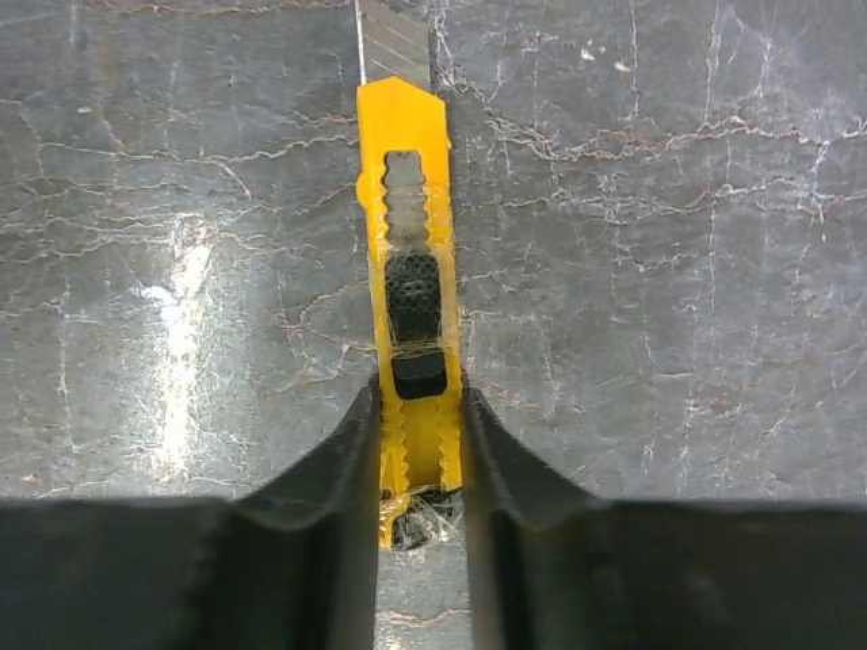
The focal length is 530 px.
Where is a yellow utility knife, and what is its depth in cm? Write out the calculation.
Position in the image: (404, 199)
Endpoints: (370, 273), (454, 269)
Size in the image = sqrt((454 - 370)^2 + (273 - 269)^2) = 84 px
Actual size ≈ 2.1 cm
Depth = focal length * actual size / size in the image = 530 * 2.1 / 84 = 13.2 cm
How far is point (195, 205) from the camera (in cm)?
14.0
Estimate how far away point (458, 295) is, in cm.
15.2
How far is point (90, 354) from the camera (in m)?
0.143
